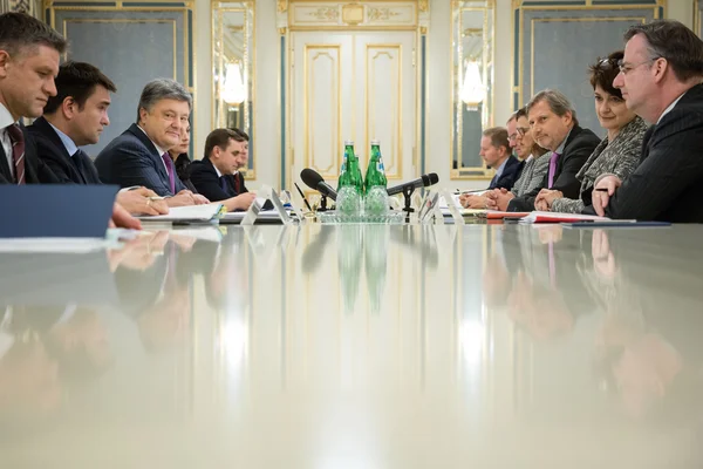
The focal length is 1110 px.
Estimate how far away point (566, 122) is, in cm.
451.4
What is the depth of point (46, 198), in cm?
166.1
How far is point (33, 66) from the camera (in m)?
3.346
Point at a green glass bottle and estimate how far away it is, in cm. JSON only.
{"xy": [375, 168], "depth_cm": 356.3}
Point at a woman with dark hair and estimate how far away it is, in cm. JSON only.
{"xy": [609, 147], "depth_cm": 352.1}
